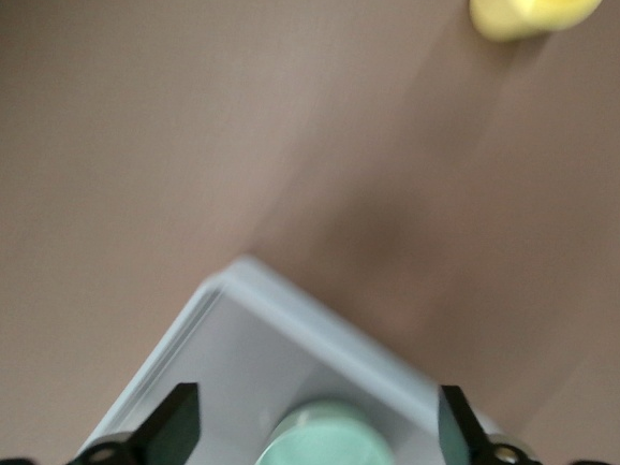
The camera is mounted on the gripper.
Input: What is the depth value of the cup at (513, 5)? Tell me briefly.
Output: The camera depth at the cup at (513, 5) is 265 mm.
Input: What side-to-side motion aligns the claw with the cup at (513, 5)? Use a full sentence.
Output: The arm's lateral step to align the jaws with the cup at (513, 5) is 117 mm to the right.
Input: How much should the hand move up or down, in its own frame, to line up with the cup at (513, 5)? Use a full sentence.
Output: Aligning the fingers with the cup at (513, 5), as seen in the wrist camera, takes a vertical move of 200 mm up.
